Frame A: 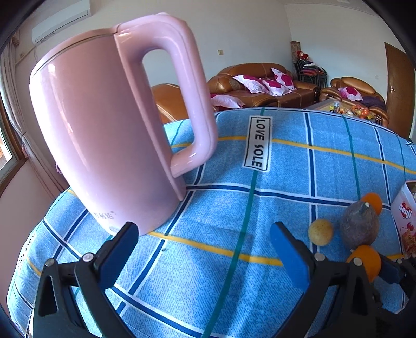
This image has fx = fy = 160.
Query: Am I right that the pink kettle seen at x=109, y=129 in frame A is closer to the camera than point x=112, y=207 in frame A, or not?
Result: yes
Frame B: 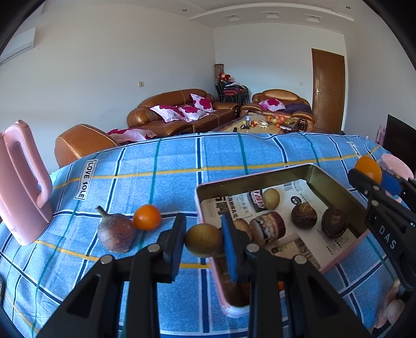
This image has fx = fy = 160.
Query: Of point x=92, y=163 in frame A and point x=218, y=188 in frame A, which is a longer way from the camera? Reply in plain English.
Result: Given point x=92, y=163 in frame A and point x=218, y=188 in frame A, the farther one from the lens is point x=218, y=188 in frame A.
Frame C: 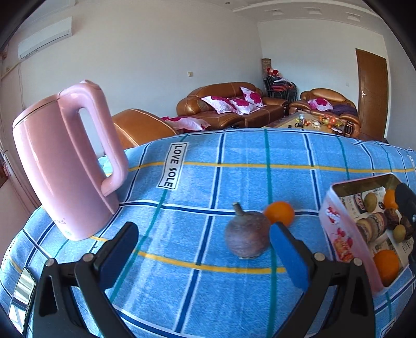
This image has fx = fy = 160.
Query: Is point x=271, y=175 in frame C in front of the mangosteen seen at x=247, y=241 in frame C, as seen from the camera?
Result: no
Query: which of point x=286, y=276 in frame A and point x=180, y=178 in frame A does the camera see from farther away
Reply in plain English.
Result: Of the pair point x=286, y=276 in frame A and point x=180, y=178 in frame A, the one farther out is point x=180, y=178 in frame A.
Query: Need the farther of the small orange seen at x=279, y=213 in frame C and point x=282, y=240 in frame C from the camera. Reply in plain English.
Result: Out of the small orange seen at x=279, y=213 in frame C and point x=282, y=240 in frame C, the one further from the camera is the small orange seen at x=279, y=213 in frame C.
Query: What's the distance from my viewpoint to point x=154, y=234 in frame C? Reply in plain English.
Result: Measured from the camera, point x=154, y=234 in frame C is 0.186 m away.
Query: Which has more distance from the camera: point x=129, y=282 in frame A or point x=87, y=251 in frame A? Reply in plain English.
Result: Between point x=87, y=251 in frame A and point x=129, y=282 in frame A, the object deeper in the scene is point x=87, y=251 in frame A.
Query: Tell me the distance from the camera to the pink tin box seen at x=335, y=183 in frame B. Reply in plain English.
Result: The distance between the lens and the pink tin box seen at x=335, y=183 in frame B is 0.169 m.
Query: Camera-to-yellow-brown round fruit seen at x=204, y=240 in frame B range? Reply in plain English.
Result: From where the picture was taken, the yellow-brown round fruit seen at x=204, y=240 in frame B is about 0.097 m away.
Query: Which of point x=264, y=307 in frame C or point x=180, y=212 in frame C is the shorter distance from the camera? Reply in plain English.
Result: Looking at point x=264, y=307 in frame C and point x=180, y=212 in frame C, what sits nearer the lens is point x=264, y=307 in frame C.
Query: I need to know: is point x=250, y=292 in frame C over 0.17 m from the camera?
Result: no
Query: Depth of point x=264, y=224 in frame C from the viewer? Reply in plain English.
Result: Point x=264, y=224 in frame C appears at a camera distance of 0.135 m.
